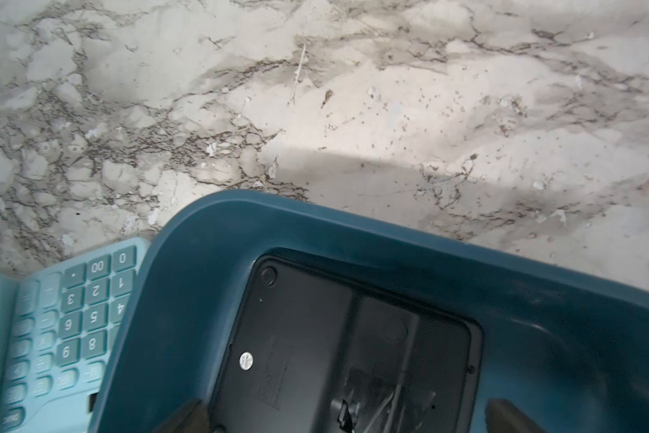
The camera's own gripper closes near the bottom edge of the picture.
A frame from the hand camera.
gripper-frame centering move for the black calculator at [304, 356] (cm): left 2, down 3
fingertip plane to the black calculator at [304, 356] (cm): 6
